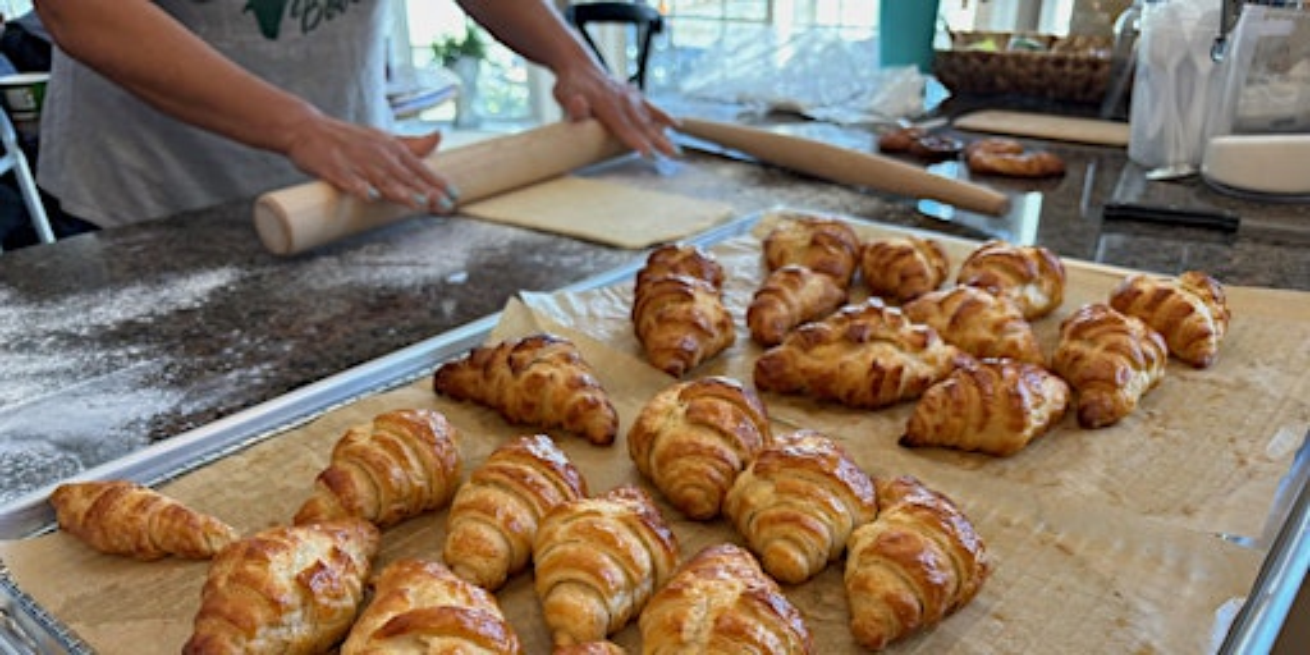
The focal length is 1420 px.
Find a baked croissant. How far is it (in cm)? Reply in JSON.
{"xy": [858, 359], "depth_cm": 82.1}
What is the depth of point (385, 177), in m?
1.050
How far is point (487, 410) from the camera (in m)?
0.828
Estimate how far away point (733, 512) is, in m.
0.733
